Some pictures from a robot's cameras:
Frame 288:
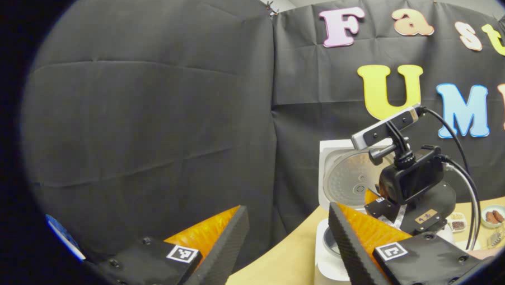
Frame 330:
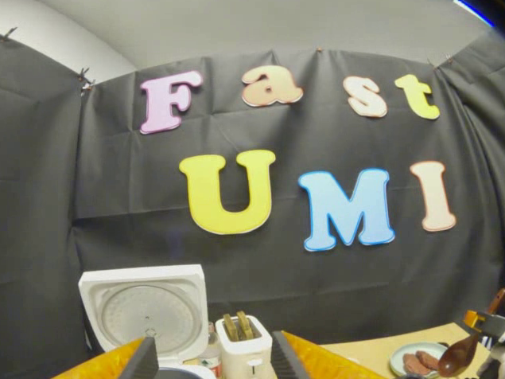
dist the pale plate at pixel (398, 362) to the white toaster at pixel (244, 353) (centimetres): 45.7
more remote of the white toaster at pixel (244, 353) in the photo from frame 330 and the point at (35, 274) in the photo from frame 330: point at (35, 274) in the photo from frame 330
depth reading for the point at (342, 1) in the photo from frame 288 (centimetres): 73.4
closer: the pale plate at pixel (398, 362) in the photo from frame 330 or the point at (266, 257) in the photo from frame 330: pale plate at pixel (398, 362) in the photo from frame 330
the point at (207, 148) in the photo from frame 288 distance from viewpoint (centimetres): 76.4
